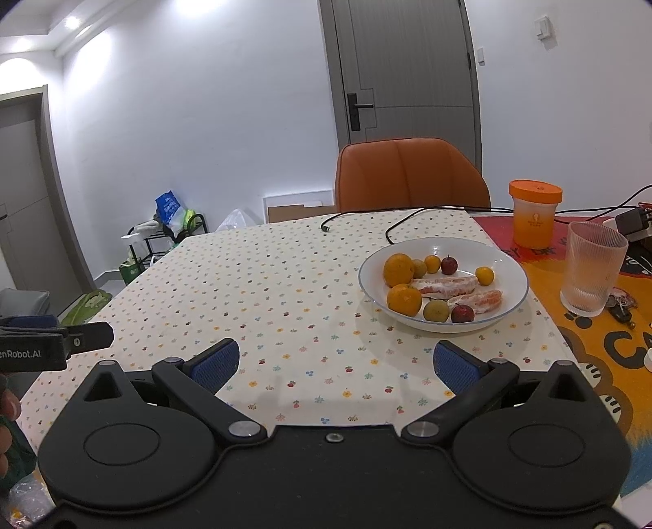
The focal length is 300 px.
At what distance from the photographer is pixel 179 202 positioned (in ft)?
6.34

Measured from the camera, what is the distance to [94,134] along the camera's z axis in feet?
5.58

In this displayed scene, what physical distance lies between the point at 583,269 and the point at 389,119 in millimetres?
1600

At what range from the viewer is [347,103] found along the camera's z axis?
62.09 inches

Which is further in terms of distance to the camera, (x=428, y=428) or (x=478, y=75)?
(x=478, y=75)

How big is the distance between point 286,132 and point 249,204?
1.737 feet

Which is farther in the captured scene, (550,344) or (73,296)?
(73,296)

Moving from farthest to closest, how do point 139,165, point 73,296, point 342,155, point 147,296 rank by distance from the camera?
point 73,296 > point 139,165 > point 342,155 > point 147,296

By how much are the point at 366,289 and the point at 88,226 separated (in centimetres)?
288.9

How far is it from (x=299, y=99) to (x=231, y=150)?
21.20 inches

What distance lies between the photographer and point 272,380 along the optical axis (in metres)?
0.27

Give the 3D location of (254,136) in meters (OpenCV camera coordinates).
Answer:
(-0.497, -0.821, 1.706)

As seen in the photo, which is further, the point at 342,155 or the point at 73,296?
the point at 73,296

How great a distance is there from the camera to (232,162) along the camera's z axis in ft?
5.87

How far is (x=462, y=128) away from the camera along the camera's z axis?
1576 mm

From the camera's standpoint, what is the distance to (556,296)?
12.78 inches

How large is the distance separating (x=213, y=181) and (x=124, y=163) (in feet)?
2.72

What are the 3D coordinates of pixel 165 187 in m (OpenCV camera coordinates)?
(-1.211, -0.587, 1.884)

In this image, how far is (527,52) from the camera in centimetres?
81.5

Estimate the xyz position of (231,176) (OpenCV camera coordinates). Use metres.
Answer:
(-0.673, -0.600, 1.834)

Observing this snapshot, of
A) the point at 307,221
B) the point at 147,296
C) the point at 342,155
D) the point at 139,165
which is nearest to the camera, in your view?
the point at 147,296

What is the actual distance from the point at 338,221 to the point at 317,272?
0.762 feet

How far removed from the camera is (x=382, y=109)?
157.9cm
